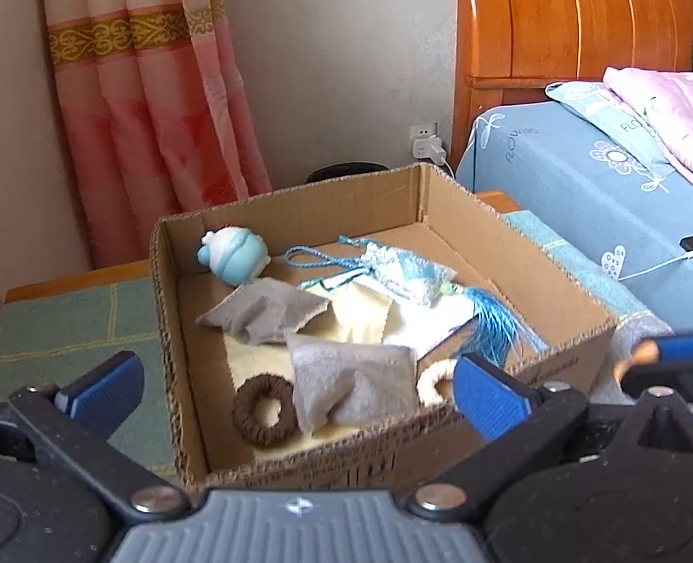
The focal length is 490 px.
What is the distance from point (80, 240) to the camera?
2.365ft

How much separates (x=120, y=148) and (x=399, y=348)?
2.030ft

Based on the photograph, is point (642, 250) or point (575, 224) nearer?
point (642, 250)

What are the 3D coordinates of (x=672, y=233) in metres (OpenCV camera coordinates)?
(0.560, -0.068, 0.686)

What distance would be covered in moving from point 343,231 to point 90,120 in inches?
19.88

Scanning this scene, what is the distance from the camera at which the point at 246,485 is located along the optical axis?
7.57 inches

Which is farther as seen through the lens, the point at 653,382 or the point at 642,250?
the point at 642,250

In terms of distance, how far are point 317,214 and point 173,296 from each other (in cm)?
14.8

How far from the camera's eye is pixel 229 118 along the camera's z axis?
829 mm

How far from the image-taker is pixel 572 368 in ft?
0.846

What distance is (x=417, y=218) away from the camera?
47.1cm

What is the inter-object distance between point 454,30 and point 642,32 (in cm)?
65.4

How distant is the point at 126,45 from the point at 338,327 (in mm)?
599

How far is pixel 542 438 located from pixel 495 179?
1.115 metres

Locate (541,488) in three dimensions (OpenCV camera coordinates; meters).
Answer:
(0.029, 0.031, 0.063)

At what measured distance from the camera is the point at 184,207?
2.617 feet

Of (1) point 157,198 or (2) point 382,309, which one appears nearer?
(2) point 382,309

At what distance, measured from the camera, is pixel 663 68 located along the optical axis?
124.6cm

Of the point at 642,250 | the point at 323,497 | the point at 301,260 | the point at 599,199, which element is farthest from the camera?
the point at 599,199

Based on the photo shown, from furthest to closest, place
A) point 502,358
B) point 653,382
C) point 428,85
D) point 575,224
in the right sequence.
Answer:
point 428,85, point 575,224, point 502,358, point 653,382

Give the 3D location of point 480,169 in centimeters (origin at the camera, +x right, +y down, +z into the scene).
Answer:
(34.2, -27.6, 117.0)

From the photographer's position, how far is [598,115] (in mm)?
1010

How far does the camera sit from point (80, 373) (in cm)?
32.5
